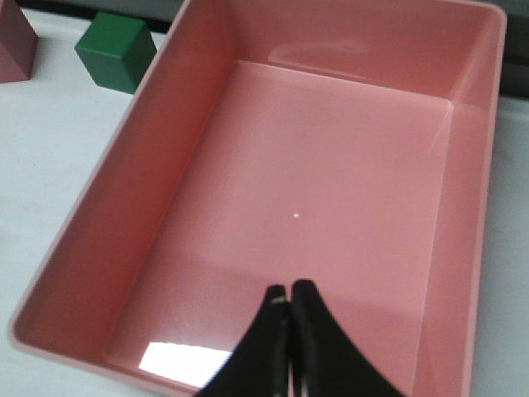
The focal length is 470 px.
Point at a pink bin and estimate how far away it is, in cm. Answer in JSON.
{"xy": [304, 134], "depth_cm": 42.6}
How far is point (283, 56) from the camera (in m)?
0.447
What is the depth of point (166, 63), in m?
0.346
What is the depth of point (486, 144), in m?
0.305
